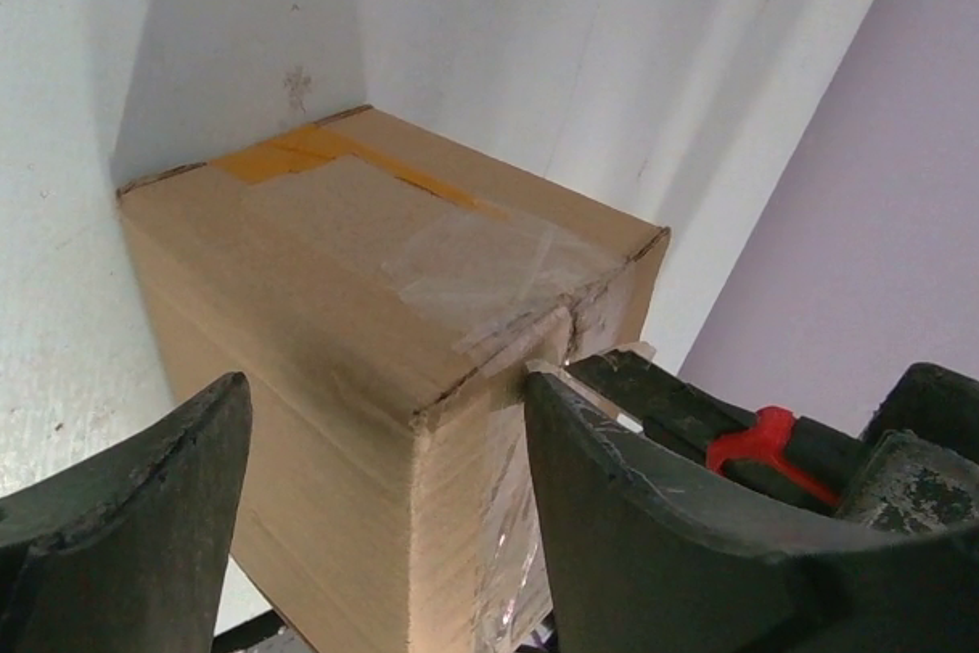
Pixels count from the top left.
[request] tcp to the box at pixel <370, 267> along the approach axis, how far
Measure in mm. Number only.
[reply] 30
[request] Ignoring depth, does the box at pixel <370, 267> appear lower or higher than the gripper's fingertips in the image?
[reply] higher
